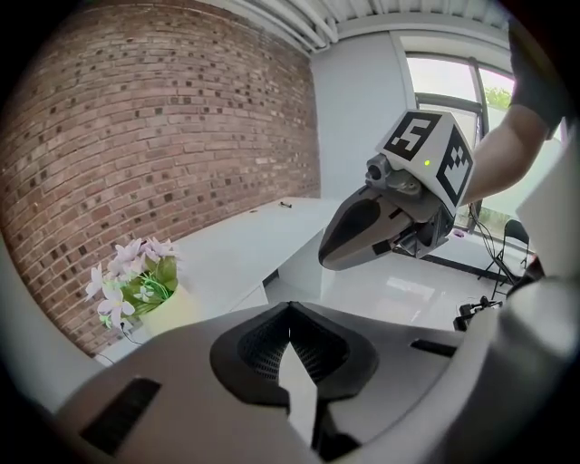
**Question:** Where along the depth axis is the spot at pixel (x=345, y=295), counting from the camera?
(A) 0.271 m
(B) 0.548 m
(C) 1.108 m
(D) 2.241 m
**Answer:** C

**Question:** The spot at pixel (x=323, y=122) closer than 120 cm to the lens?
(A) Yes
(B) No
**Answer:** B

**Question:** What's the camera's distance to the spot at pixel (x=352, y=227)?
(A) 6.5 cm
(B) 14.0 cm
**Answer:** B

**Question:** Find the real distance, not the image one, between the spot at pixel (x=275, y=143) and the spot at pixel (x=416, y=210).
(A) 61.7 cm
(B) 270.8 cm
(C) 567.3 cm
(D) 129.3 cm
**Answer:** D

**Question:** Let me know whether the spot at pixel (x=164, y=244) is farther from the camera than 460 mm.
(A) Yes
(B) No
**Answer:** B

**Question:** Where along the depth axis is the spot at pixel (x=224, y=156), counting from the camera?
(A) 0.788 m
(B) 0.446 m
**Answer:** A

